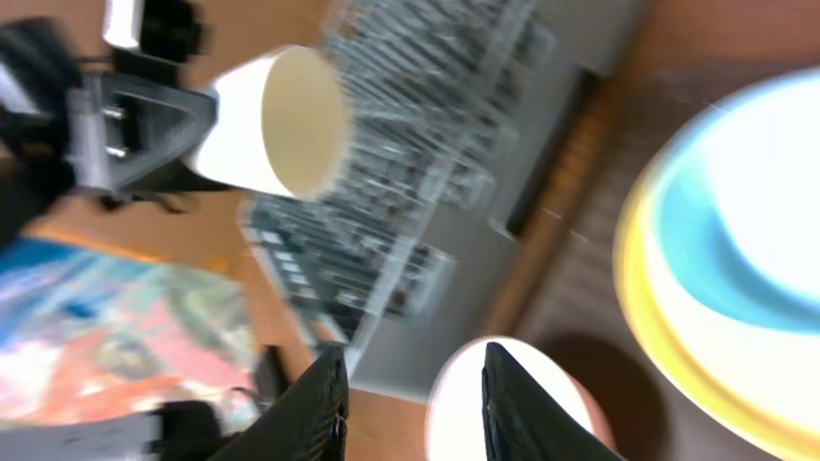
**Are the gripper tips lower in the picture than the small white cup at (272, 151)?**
yes

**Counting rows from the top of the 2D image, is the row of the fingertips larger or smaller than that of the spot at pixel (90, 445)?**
smaller

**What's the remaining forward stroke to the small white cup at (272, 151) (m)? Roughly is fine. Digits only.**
0.14

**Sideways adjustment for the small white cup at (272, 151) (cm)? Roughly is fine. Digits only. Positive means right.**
-7

